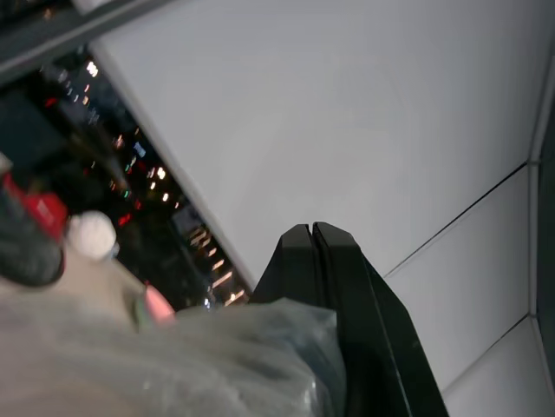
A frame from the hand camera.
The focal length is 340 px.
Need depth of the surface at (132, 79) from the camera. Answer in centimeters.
Its depth is about 80.1 centimeters.
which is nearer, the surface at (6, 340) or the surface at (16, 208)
The surface at (6, 340) is closer to the camera.
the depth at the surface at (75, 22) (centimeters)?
About 67.8 centimeters.
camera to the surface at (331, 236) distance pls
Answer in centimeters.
Roughly 8.4 centimeters from the viewpoint.
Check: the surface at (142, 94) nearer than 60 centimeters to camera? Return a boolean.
False
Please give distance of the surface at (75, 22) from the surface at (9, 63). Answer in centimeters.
Close to 15.0 centimeters.
